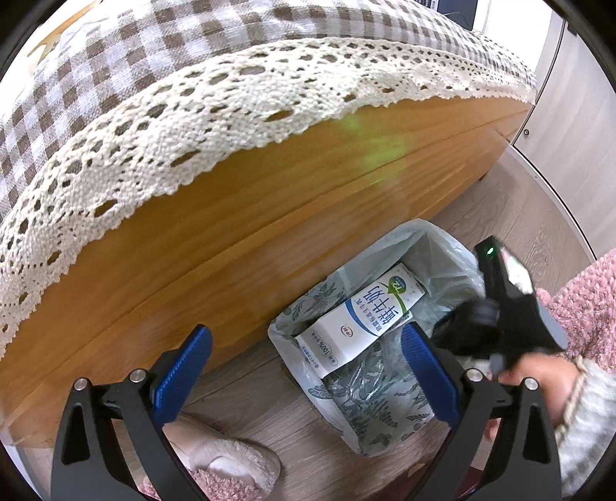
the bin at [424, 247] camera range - 0.31 m
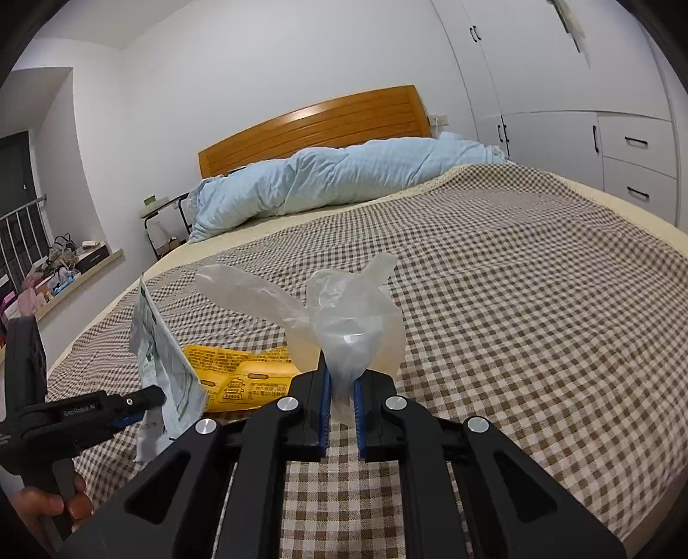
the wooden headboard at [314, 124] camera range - 1.67 m
